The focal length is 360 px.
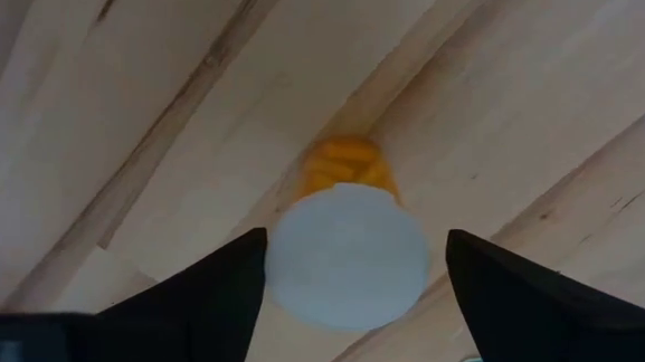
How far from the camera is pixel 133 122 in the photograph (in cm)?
15.3

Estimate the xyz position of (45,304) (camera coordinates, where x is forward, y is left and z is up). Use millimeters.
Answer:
(197, 150, -67)

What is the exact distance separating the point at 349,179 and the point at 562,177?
9.7cm

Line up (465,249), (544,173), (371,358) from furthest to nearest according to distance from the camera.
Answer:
(371,358)
(544,173)
(465,249)

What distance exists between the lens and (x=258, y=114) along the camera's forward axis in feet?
0.488

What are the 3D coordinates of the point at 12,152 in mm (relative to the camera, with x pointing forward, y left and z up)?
(161, 136, 13)

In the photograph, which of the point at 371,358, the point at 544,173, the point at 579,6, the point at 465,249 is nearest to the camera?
the point at 465,249

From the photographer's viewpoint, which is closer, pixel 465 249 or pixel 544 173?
pixel 465 249

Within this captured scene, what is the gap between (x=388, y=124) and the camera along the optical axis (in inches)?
5.82

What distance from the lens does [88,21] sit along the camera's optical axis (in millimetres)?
138

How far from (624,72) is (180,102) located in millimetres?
174

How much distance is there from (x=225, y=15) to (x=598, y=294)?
139 mm

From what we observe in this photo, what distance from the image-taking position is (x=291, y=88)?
14.4 centimetres

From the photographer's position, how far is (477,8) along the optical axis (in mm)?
129

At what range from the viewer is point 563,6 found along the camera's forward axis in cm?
12.7

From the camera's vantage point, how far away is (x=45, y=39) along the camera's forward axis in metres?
0.141

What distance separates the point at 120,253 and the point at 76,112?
7.0 cm

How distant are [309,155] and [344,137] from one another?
1.7cm

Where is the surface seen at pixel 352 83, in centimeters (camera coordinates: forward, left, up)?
(14.2, -1.2, 3.8)

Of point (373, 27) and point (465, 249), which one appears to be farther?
point (373, 27)

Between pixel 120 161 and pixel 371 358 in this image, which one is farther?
pixel 371 358

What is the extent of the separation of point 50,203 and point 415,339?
0.195 metres

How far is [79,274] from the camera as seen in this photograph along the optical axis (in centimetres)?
18.7
